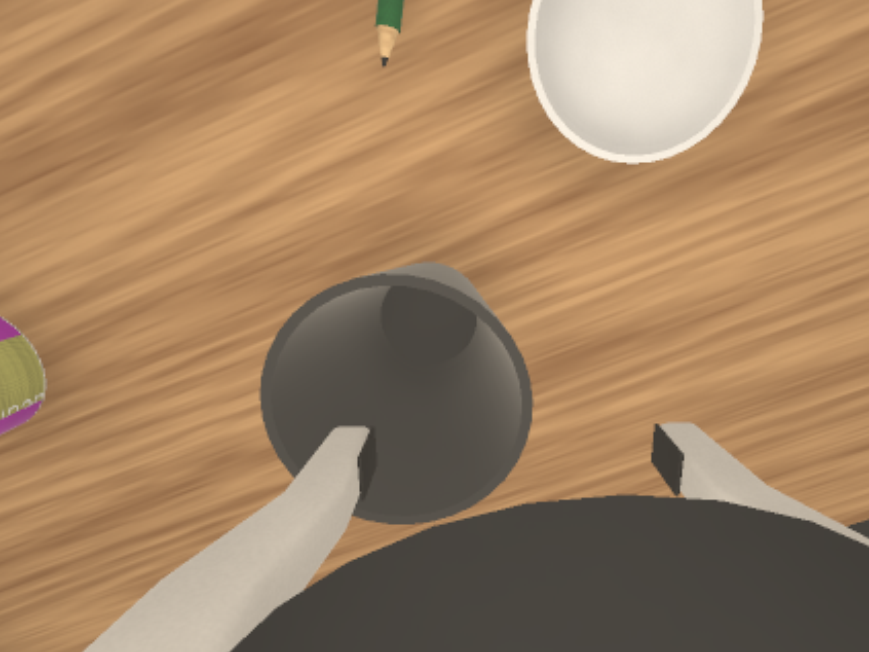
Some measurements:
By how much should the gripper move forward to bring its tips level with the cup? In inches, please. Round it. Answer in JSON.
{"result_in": 4}
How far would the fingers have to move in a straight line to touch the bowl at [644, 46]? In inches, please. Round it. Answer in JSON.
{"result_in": 7}
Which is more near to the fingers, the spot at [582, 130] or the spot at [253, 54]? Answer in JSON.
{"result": "spot at [582, 130]"}
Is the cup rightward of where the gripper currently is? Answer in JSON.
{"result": false}
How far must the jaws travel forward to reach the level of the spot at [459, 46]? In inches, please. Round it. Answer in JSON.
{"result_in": 5}
